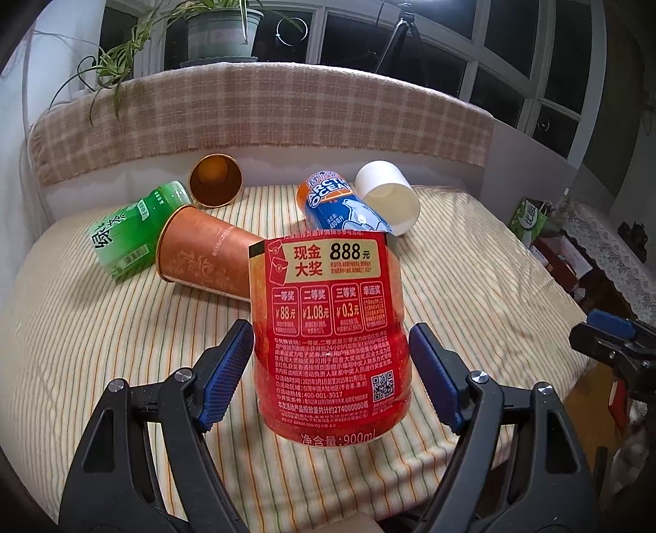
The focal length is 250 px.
- Which one is more in the foreground, the spot at <310, 112> or the spot at <356, 294>?
- The spot at <356, 294>.
- does the spot at <199, 94> sit further than 60 cm away from the lens
Answer yes or no.
- No.
- Which sits in front relative to the camera, the spot at <388, 247> or the spot at <350, 415>?
- The spot at <350, 415>.
- Determine whether the spot at <365, 331> is positioned at a distance of less than 20 cm from the camera. Answer yes or no.
- Yes.
- what is distance of the spot at <247, 440> to the camera
Answer in centimeters.
- 12.0 cm.
